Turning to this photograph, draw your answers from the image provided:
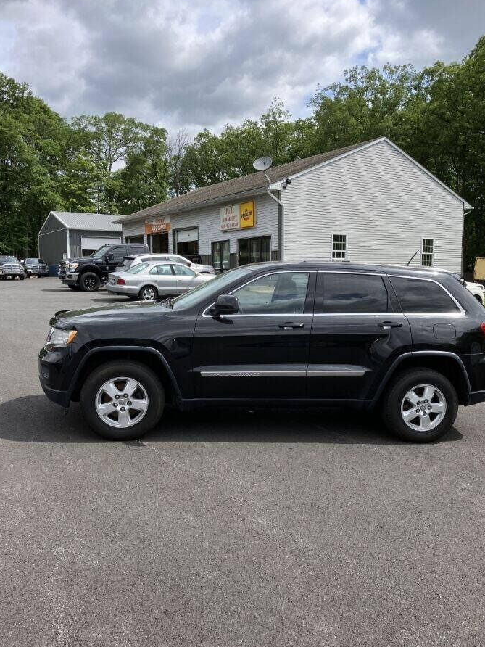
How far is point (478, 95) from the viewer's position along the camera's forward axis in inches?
1623

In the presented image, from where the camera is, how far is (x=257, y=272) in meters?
5.67

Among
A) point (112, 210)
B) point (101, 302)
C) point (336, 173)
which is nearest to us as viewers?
point (101, 302)

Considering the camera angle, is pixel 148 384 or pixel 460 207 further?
pixel 460 207

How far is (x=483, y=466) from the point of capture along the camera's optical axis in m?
4.87

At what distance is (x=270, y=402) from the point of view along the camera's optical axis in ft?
18.0

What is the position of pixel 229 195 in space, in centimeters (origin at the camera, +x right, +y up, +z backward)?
(-59, 584, -2754)

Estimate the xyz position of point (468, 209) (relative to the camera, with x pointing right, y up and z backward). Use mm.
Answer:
(11482, 5758, -30550)

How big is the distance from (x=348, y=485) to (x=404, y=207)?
25.8 m

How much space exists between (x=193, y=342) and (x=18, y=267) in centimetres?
3846

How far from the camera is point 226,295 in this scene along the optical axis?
212 inches

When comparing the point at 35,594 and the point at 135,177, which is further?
the point at 135,177

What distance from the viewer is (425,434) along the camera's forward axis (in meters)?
5.51

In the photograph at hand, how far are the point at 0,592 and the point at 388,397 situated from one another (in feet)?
12.1

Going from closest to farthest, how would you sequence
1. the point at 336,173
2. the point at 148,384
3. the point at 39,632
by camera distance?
1. the point at 39,632
2. the point at 148,384
3. the point at 336,173

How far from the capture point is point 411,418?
5514 millimetres

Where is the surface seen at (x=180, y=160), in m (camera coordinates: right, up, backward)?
(-7.29, 19.27, -71.56)

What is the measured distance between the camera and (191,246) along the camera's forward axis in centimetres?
3186

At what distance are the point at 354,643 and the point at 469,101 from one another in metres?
45.4

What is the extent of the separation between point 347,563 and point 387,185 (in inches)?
1045

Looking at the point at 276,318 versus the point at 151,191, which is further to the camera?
the point at 151,191

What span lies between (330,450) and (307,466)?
1.71ft

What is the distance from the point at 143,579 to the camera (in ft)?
9.91
